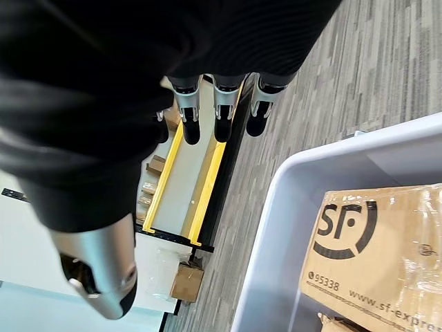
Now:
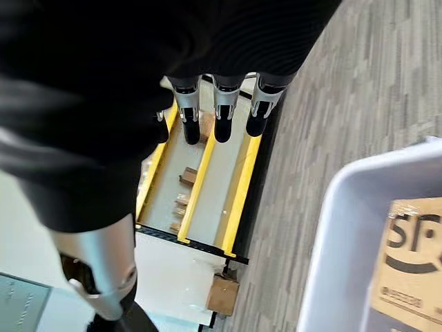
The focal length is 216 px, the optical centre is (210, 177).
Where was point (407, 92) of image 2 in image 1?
[361, 91]
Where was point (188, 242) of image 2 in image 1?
[154, 232]
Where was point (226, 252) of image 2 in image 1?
[192, 241]
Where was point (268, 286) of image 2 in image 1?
[230, 273]
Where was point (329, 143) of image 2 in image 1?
[291, 137]
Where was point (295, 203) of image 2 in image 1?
[258, 193]
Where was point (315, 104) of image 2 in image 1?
[281, 99]
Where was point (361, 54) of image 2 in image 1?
[326, 52]
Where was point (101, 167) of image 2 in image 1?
on the gripper
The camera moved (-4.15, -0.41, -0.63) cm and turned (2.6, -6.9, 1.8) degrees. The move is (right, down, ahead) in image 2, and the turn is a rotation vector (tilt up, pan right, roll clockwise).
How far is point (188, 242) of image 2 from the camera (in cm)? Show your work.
In image 1: (154, 232)
Lens distortion: small
Without the rotation = (154, 232) rotated by (-2.6, 6.9, -1.8) degrees = (182, 242)
Parallax in x = 182 − 188 = -6 px, too small to triangulate
Estimated depth ≈ 159.3 cm
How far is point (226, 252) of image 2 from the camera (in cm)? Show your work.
In image 1: (192, 241)
Lens distortion: small
Without the rotation = (192, 241) rotated by (-2.6, 6.9, -1.8) degrees = (220, 252)
Parallax in x = 220 − 226 = -6 px, too small to triangulate
Estimated depth ≈ 154.3 cm
